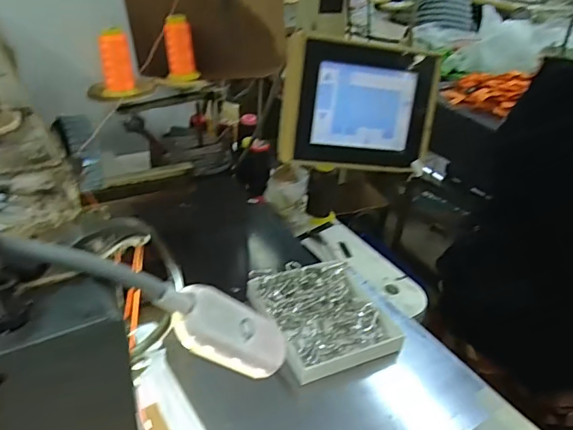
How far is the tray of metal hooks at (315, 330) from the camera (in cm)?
52.8
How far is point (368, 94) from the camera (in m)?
0.529
